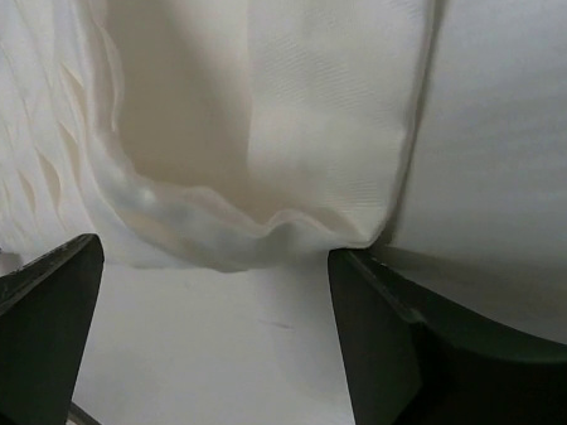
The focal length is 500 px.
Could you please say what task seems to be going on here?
The gripper seems to be grasping or handling a piece of fabric by its edge.

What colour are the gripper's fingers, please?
The gripper's fingers are black.

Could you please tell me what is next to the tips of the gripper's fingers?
The edge of a piece of fabric

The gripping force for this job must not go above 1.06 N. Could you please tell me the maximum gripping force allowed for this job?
The maximum gripping force allowed is 1.06 N.

what depth is the spot at pixel column 393, row 175 at
(Unit: meters) Leave out the unit.
0.133

